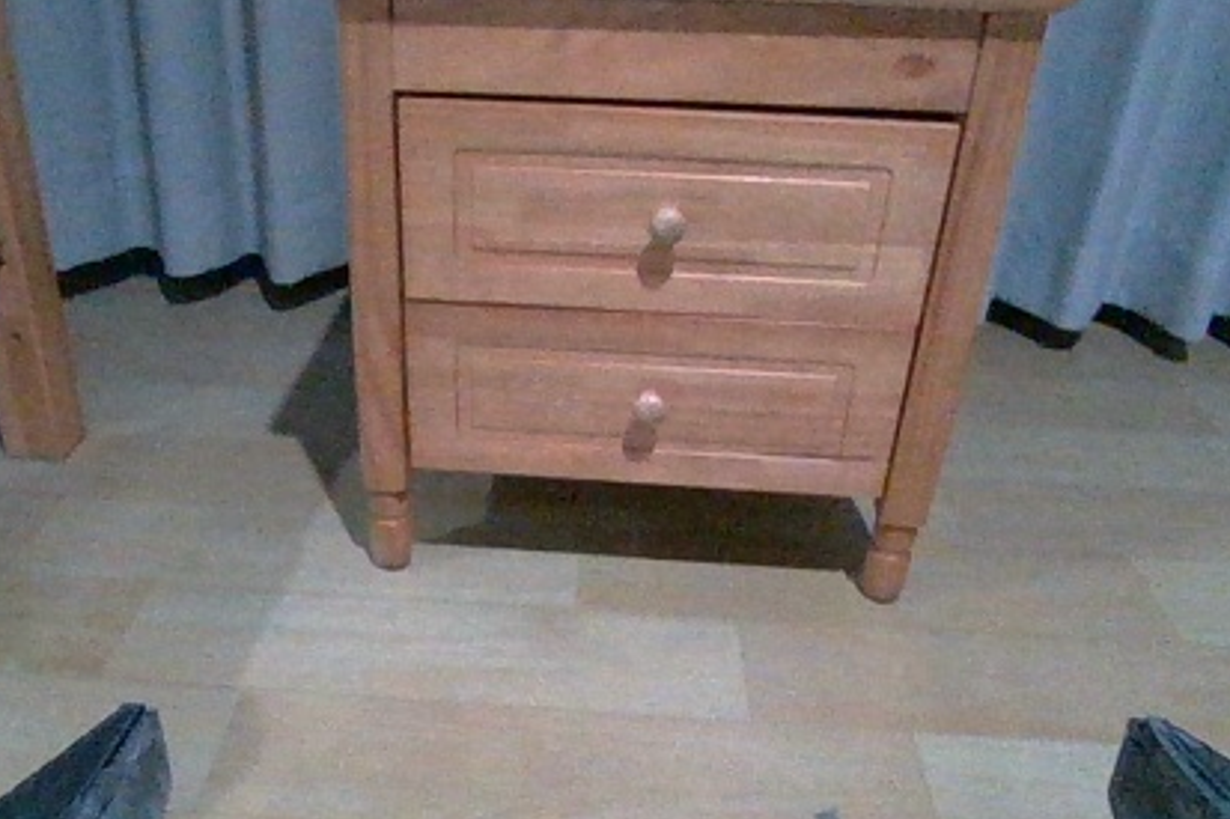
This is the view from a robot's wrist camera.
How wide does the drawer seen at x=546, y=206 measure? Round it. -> Around 0.14m.
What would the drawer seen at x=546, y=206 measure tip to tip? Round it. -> Around 0.36m.
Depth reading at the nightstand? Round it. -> Around 0.78m.
